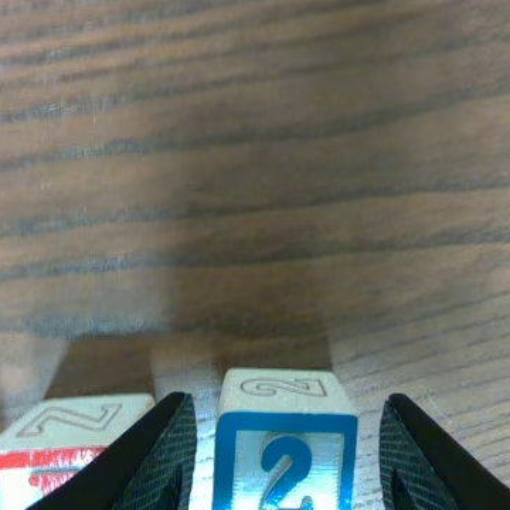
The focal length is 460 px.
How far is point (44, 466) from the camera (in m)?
0.092
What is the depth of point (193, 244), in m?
0.123
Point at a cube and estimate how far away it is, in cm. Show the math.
Pixel: (288, 424)
Endpoints: (215, 438), (354, 443)
Apparent span = sqrt((354 - 215)^2 + (443 - 438)^2) = 139 px
Physical span: about 2.9 cm
Depth = focal length * physical span / apparent span = 460 * 2.9 / 139 = 9.6 cm
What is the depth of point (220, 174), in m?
0.122
